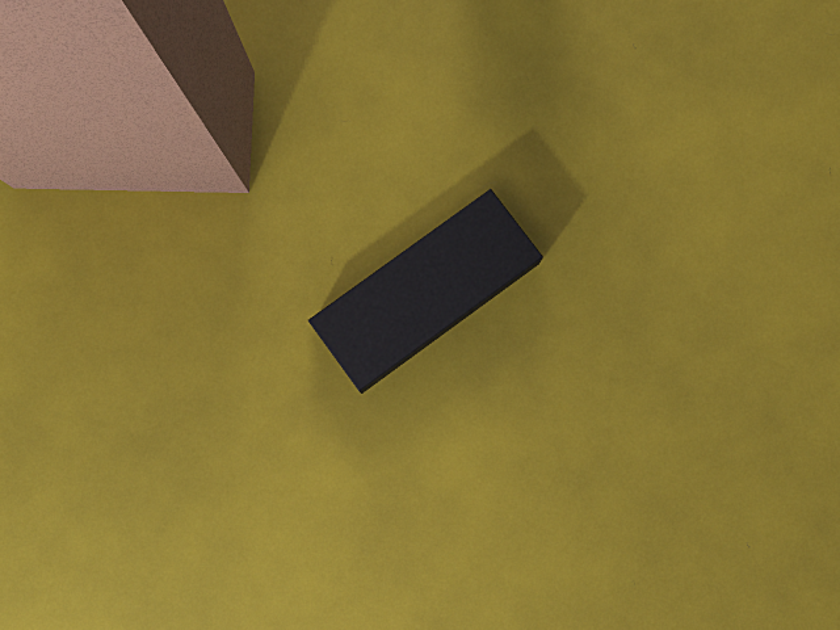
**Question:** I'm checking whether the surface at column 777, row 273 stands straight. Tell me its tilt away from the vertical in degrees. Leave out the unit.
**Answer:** 90

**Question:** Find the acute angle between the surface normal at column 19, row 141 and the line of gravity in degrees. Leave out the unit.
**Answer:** 90

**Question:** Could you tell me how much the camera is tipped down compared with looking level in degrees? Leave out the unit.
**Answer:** 82

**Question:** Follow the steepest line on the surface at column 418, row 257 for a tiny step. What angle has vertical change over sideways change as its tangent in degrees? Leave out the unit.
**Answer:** 0

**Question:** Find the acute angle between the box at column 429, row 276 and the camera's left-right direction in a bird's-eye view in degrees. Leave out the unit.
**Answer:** 36

